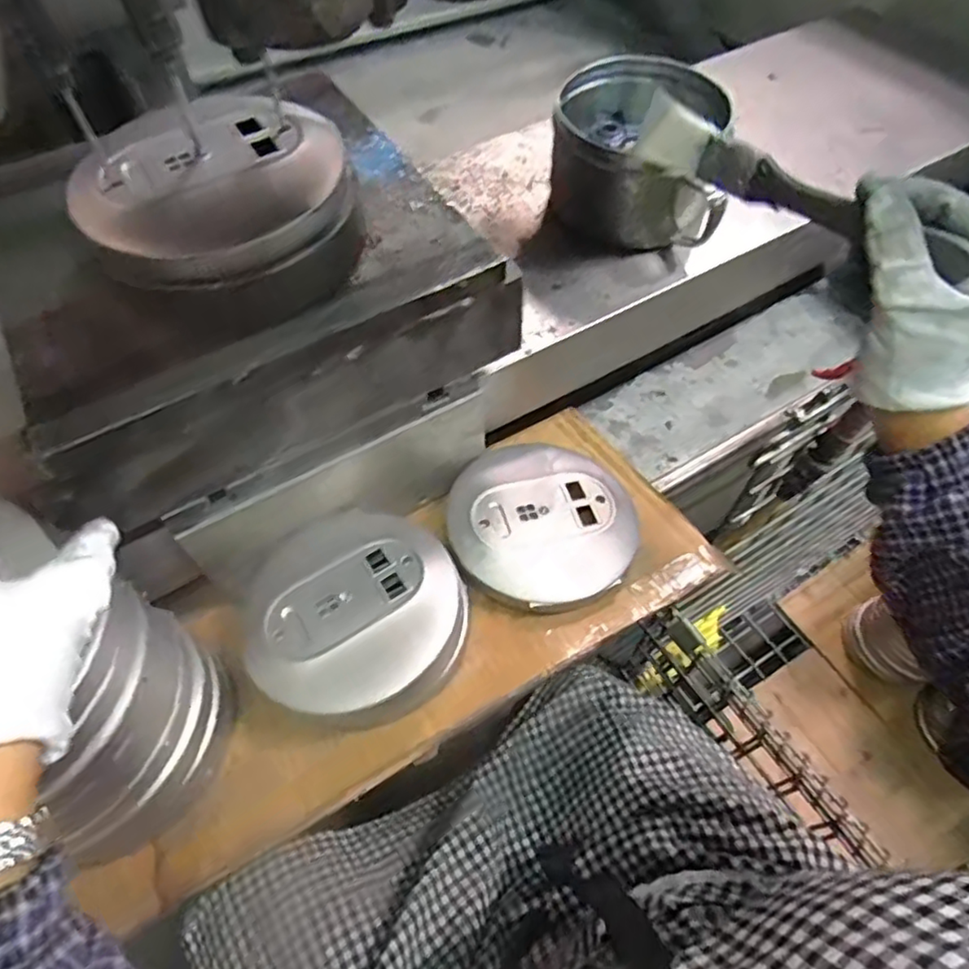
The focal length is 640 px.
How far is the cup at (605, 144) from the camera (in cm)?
53.4
